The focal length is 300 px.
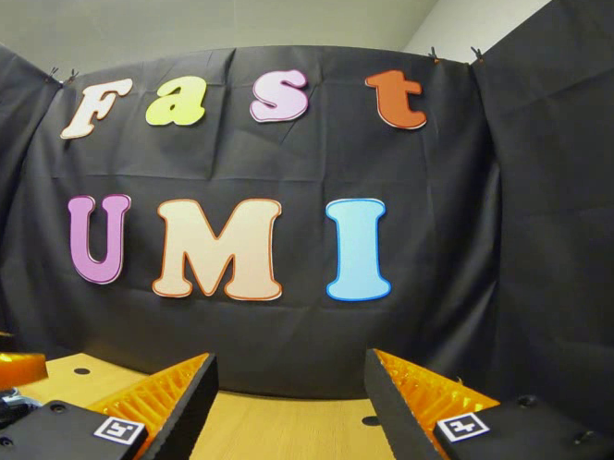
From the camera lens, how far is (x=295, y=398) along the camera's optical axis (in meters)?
0.720

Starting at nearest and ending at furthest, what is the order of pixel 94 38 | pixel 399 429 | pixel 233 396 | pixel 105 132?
pixel 399 429 → pixel 233 396 → pixel 105 132 → pixel 94 38

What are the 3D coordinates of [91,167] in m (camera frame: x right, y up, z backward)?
(-0.736, 0.240, -0.788)

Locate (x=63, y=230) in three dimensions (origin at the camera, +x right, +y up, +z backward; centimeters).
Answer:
(-83.6, -0.7, -75.7)

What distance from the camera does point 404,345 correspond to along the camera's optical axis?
727 millimetres

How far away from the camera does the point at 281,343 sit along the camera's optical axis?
726 mm

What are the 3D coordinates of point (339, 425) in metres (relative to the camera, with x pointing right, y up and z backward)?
(0.088, -0.548, -0.574)

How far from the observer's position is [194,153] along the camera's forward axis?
31.97 inches

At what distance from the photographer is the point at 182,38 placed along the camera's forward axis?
1.818 metres

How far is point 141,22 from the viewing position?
149.9 centimetres

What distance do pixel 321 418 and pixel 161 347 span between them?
502mm

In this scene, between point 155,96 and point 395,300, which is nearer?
point 395,300

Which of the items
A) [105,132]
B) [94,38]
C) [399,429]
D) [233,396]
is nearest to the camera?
[399,429]

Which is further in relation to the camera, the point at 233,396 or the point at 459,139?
the point at 459,139

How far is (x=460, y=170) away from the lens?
2.642 feet

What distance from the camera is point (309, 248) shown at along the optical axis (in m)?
0.776

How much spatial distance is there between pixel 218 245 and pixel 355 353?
0.497m

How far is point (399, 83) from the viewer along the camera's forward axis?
0.876 m

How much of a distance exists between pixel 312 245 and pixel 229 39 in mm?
2269

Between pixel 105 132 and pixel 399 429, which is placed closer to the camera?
pixel 399 429

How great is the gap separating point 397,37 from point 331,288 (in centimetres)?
237.3

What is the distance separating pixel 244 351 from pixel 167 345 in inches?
9.15

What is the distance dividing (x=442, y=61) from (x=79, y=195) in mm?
1465
